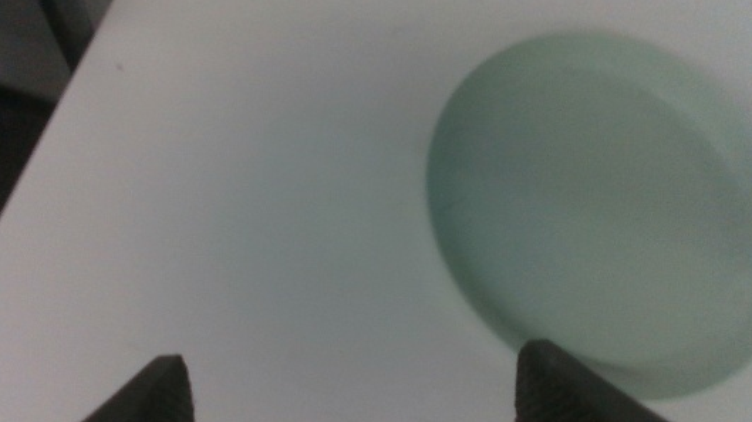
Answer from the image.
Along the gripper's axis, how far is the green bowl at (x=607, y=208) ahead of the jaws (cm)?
21.8 cm from the fingertips.
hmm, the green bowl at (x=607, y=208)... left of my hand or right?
Going by the photo, right.
